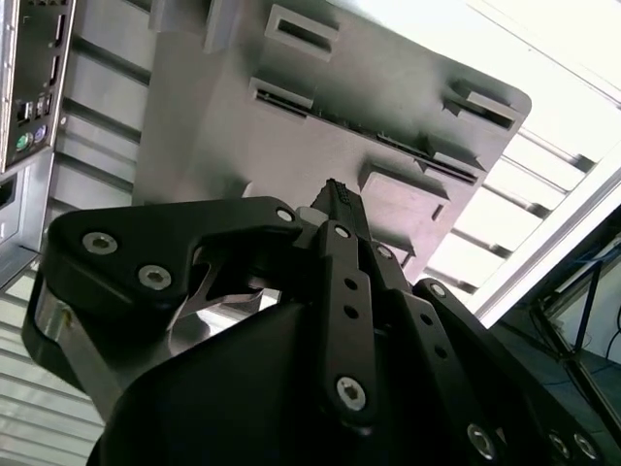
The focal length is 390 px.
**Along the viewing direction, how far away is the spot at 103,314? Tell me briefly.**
Estimated at 7.2 cm.

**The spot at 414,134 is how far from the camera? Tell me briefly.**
Estimated at 23.6 cm.

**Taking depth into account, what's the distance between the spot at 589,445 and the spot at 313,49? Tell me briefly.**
~18.4 cm

